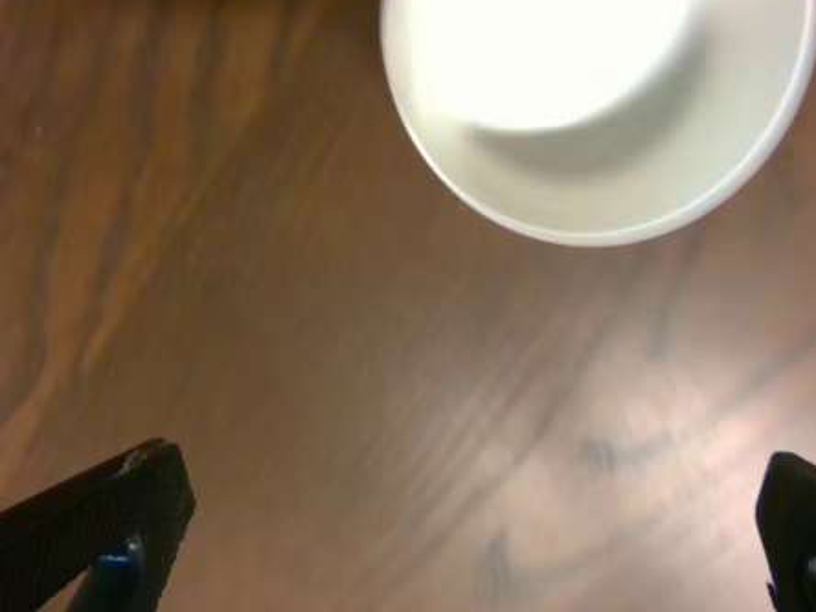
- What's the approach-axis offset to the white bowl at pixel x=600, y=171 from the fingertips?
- Approx. 138 mm.
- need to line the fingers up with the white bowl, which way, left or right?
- Right.
